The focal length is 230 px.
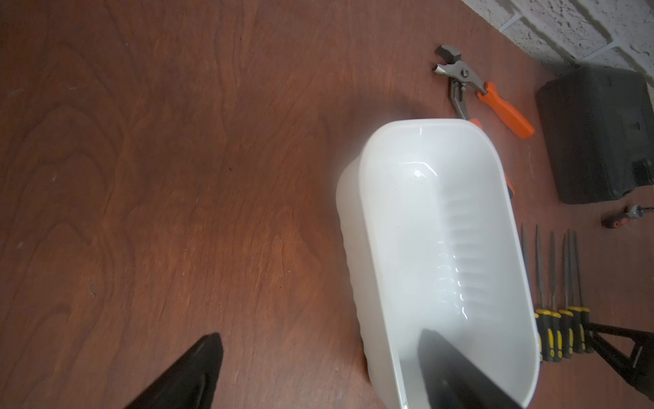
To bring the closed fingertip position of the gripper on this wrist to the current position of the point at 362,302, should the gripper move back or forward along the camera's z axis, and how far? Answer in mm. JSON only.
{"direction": "forward", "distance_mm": 107}

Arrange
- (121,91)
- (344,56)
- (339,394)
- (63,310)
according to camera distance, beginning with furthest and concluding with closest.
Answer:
1. (344,56)
2. (339,394)
3. (121,91)
4. (63,310)

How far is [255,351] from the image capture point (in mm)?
184

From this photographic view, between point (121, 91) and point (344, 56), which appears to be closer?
point (121, 91)

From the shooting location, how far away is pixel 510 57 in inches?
15.30

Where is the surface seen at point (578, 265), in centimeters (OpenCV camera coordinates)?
(43.4, 9.5, 38.8)

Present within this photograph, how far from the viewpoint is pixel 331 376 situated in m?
0.206

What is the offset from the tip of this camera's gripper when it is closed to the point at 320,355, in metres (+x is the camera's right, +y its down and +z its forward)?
(-0.003, 0.074, 0.108)

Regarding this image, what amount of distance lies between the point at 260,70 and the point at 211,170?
0.100m

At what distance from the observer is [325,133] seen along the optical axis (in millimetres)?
231

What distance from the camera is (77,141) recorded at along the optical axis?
0.516 feet

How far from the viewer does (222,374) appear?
173mm

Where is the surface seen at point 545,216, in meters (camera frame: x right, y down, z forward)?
(0.357, 0.015, 0.369)

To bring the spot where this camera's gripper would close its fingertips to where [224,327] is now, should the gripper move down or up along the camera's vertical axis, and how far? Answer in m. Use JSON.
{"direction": "down", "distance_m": 0.038}

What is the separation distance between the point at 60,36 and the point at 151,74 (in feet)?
0.183

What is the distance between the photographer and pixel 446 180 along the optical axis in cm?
28.0

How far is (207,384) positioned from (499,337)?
26.8 cm

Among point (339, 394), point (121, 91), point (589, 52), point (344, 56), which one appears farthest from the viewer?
point (589, 52)

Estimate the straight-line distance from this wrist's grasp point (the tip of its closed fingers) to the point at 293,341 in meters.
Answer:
0.119

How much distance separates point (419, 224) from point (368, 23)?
0.752 ft

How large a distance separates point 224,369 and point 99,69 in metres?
0.229

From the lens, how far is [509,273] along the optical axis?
0.229 m

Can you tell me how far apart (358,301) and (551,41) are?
56.6cm

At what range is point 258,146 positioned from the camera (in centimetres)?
20.4

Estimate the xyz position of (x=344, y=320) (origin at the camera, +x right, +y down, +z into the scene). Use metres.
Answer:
(0.019, 0.101, 0.215)

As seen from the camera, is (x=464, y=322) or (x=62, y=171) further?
(x=464, y=322)
